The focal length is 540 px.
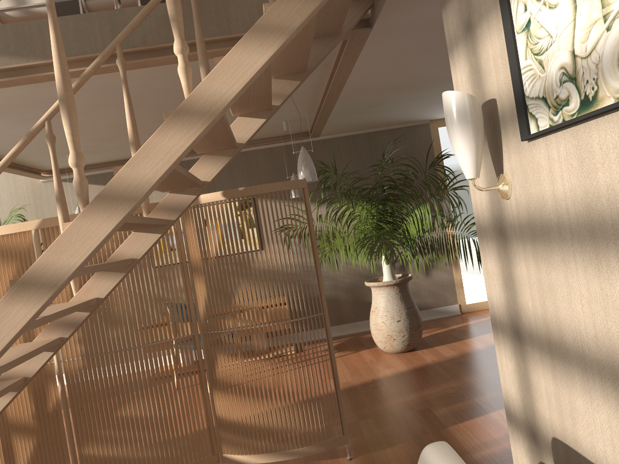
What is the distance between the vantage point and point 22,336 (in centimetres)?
292

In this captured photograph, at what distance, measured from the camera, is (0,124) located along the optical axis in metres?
3.95

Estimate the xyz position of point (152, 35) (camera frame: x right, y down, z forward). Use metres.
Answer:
(-0.85, -1.07, 2.92)

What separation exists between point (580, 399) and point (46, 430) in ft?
8.92

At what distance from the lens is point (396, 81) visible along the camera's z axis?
14.1 feet

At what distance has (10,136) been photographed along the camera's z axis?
4366 millimetres

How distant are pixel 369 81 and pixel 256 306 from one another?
2.10 meters

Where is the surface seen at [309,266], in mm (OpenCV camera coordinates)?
(4, 419, 6463)

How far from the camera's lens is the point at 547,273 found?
1.48m

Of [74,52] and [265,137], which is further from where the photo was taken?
[265,137]

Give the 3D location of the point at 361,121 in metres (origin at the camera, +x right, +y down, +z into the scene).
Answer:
(0.57, -1.21, 5.87)

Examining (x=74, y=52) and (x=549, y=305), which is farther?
(x=74, y=52)

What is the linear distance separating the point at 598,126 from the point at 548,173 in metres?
0.24

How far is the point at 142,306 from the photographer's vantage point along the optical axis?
2986 millimetres

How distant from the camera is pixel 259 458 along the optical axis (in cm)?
301

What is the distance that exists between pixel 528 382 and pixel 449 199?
316 cm

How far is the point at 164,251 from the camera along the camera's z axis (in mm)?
3045

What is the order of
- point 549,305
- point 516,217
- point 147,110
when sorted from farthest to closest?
point 147,110 > point 516,217 > point 549,305

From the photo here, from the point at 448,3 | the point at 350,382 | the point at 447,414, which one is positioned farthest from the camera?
the point at 350,382

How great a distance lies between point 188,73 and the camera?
189cm

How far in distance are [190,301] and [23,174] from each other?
12.1 feet

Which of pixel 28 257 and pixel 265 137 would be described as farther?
pixel 265 137

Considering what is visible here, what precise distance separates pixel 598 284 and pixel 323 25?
6.31 feet
